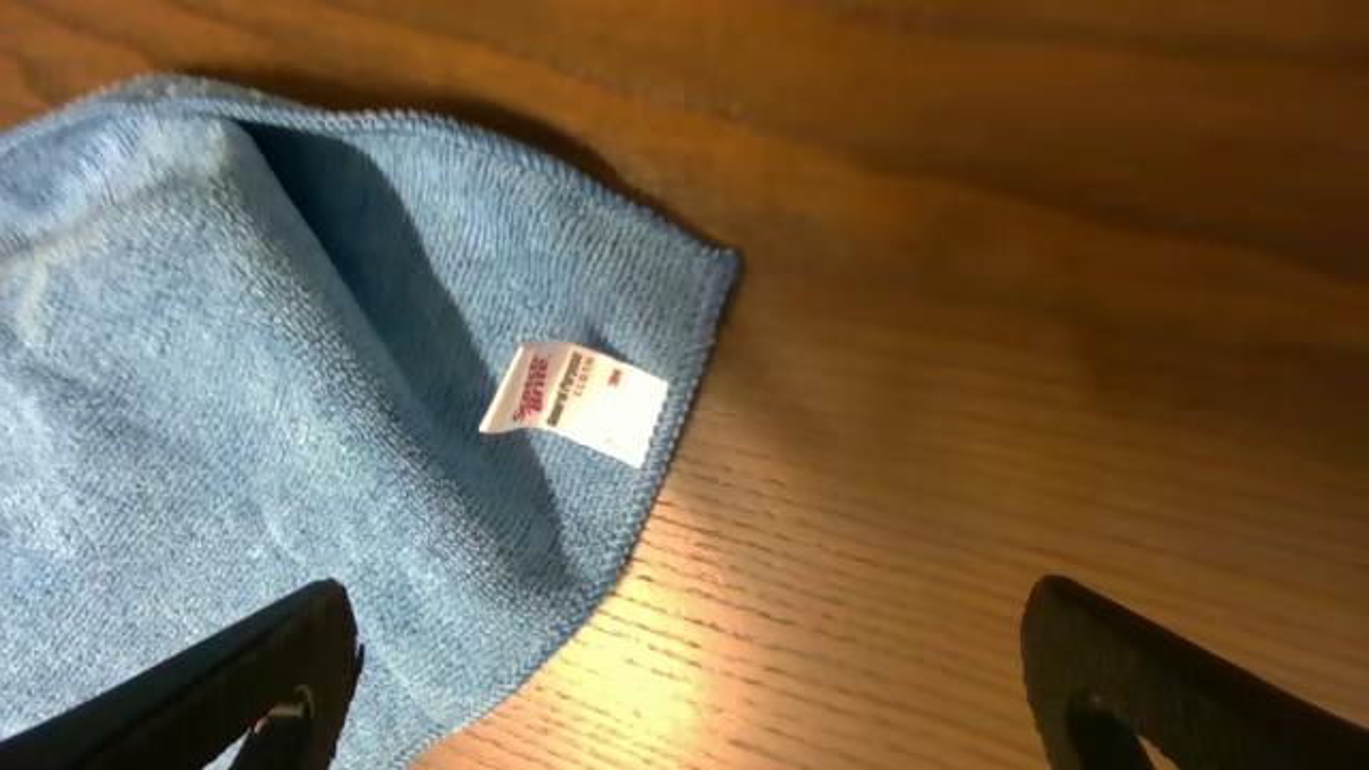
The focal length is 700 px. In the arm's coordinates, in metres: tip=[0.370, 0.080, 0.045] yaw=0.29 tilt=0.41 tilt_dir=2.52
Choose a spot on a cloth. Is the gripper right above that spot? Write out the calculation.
Cloth: at (287, 266)
Where the gripper would land: (745, 518)
Error right in the image ≈ -0.084 m
Error up in the image ≈ 0.052 m
Image right, in the arm's axes = (cos(yaw), sin(yaw)) = (cos(0.29), sin(0.29)) = (0.958, 0.286)
Image up, in the arm's axes = (-sin(yaw), cos(yaw)) = (-0.286, 0.958)
Move = error right · image right + error up · image up = -0.084 · (0.958, 0.286) + 0.052 · (-0.286, 0.958) = (-0.095, 0.026) m
Target = tip + move = (0.370, 0.080) + (-0.095, 0.026) = (0.275, 0.106) m
Distance to move = √((-0.095)² + 0.026²) = 0.098 m
Lined up (within 0.02 m)? 0.098 ≥ 0.02, so no
